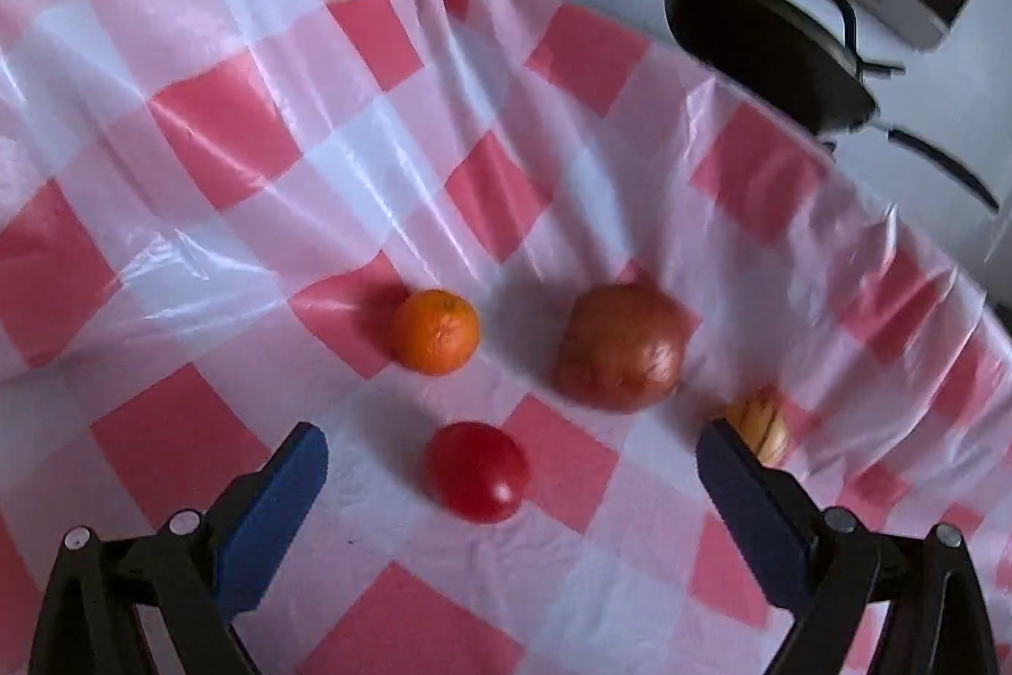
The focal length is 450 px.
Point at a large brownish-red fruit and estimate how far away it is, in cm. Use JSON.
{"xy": [622, 347], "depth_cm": 19.8}
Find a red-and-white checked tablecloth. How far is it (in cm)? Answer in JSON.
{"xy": [171, 126], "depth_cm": 12.2}
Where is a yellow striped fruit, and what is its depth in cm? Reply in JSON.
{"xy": [761, 423], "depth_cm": 21.2}
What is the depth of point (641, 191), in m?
0.233
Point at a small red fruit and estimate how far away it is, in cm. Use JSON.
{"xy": [476, 472], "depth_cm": 14.8}
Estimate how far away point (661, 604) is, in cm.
15.2
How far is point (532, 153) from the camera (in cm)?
24.8
